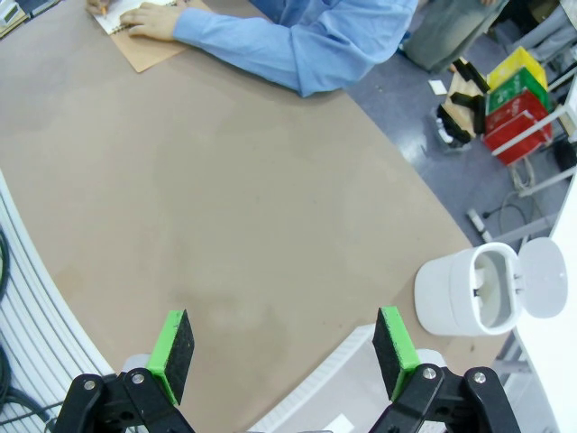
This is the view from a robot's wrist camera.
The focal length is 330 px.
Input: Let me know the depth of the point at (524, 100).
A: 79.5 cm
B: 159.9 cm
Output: B
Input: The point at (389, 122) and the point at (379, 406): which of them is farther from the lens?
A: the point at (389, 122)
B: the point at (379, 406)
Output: A
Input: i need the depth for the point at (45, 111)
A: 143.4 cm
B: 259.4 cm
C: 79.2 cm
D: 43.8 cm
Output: D
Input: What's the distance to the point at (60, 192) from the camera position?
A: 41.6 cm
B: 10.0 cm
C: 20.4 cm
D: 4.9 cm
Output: A
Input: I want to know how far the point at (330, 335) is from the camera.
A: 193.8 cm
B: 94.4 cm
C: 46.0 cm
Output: C
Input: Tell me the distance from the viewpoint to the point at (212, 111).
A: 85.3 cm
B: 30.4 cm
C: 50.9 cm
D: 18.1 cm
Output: C
